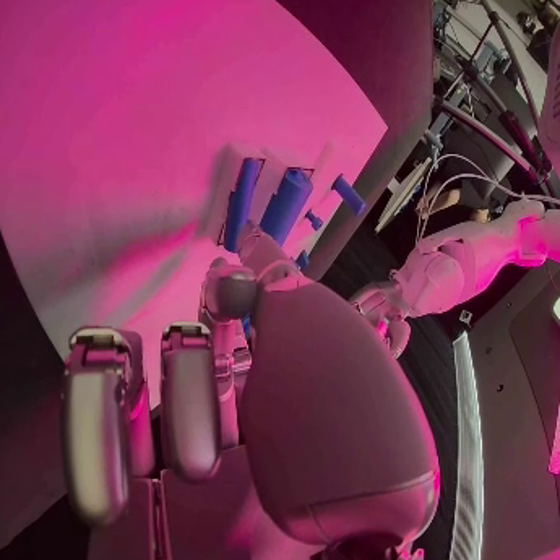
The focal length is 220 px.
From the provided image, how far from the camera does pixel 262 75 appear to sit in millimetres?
99

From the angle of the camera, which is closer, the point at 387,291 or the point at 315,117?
the point at 315,117

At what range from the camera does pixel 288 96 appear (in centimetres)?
12.1

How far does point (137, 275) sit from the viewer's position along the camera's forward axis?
117mm

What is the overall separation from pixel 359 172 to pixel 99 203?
1.092ft

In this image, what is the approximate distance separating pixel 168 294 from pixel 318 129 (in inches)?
6.35

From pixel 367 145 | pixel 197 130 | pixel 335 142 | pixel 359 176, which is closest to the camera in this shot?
pixel 197 130

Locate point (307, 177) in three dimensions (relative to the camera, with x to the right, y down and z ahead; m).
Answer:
(0.021, -0.063, 0.162)

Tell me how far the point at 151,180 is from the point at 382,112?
0.278 meters

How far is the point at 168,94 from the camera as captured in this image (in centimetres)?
7.2

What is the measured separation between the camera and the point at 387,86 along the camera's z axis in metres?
0.202

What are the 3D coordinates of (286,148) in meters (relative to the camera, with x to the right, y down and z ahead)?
(0.005, -0.079, 0.155)

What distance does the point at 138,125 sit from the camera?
0.070 m

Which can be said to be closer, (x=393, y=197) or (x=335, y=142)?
(x=335, y=142)

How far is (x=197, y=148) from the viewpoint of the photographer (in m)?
0.101

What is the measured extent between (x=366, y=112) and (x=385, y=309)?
26.7cm

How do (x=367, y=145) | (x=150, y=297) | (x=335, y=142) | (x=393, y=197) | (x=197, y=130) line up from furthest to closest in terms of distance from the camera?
1. (x=393, y=197)
2. (x=367, y=145)
3. (x=335, y=142)
4. (x=150, y=297)
5. (x=197, y=130)

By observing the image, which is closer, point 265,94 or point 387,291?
point 265,94

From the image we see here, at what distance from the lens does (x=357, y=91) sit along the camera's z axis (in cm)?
17.1

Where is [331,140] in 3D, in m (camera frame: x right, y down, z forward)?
(0.050, -0.108, 0.195)

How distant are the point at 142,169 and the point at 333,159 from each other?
0.630 ft

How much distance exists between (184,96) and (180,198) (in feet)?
0.153

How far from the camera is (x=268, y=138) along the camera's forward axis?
135 millimetres
